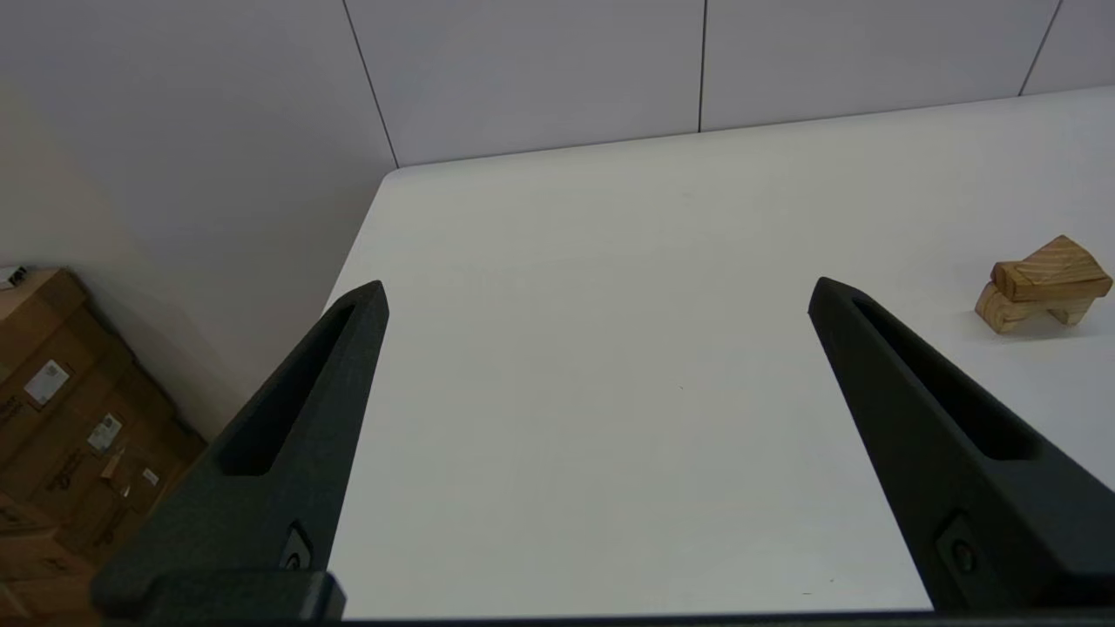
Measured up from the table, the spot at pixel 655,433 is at 0 inches.
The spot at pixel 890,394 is 10 inches above the table.
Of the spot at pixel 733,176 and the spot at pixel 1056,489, the spot at pixel 733,176 is lower.
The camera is 13 inches above the table.
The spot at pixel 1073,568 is 10 inches above the table.
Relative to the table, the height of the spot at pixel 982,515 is 10 inches.
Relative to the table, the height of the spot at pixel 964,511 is 10 inches.
